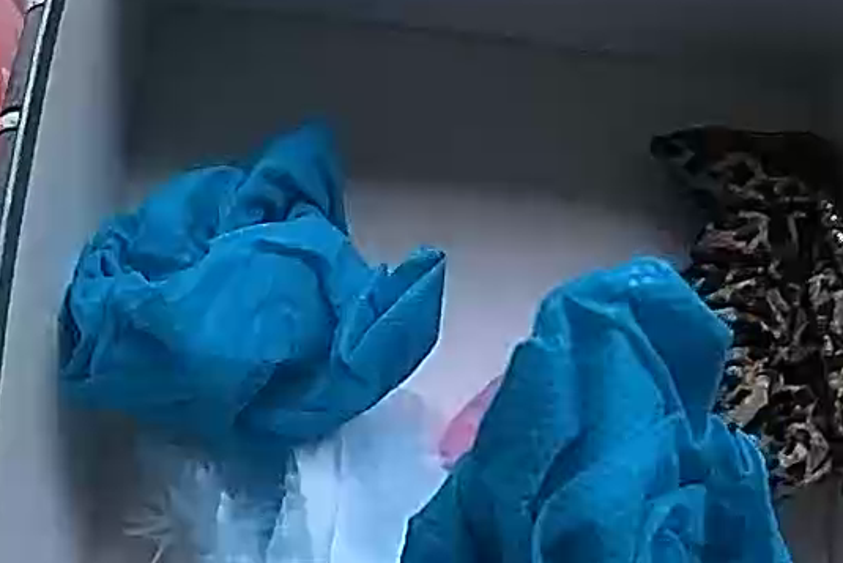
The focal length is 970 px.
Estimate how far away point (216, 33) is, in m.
0.245
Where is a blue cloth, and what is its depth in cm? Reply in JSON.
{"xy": [219, 314], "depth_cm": 17.5}
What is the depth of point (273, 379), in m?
0.190
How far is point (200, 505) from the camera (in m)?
0.199
